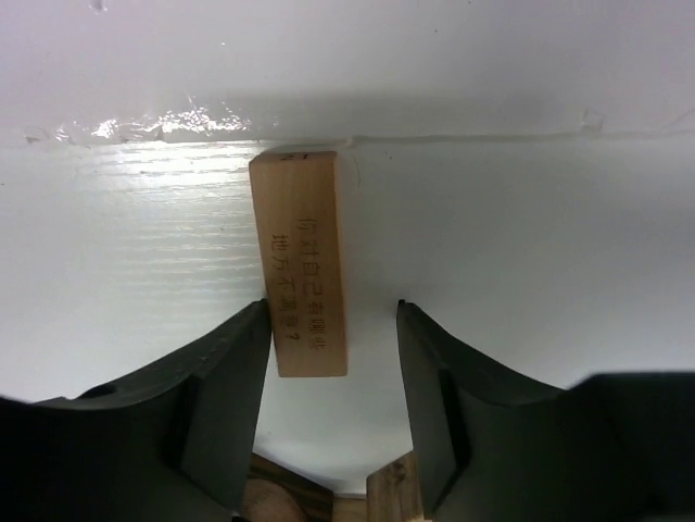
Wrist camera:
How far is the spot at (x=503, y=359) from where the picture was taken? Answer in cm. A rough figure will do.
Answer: That's 16 cm.
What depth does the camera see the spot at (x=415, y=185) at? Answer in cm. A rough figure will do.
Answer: Estimated at 13 cm.
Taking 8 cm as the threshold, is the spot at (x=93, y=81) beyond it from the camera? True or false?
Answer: True.
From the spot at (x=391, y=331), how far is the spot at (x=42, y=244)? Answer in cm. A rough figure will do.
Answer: Close to 12 cm.
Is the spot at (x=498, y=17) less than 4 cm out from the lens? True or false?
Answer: False.
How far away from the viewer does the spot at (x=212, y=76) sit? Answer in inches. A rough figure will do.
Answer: Close to 5 in.
